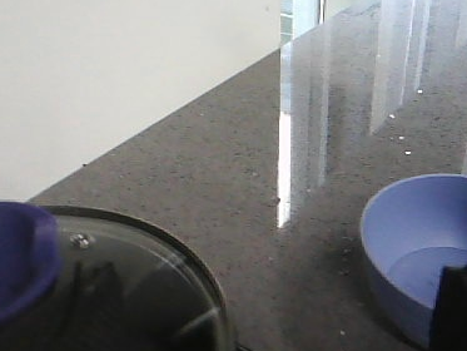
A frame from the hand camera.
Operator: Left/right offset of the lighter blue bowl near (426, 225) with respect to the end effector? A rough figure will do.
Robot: 116mm to the right
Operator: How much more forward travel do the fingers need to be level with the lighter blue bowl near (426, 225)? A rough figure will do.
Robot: approx. 321mm
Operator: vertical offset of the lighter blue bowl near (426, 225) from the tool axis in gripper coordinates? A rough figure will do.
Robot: 162mm down
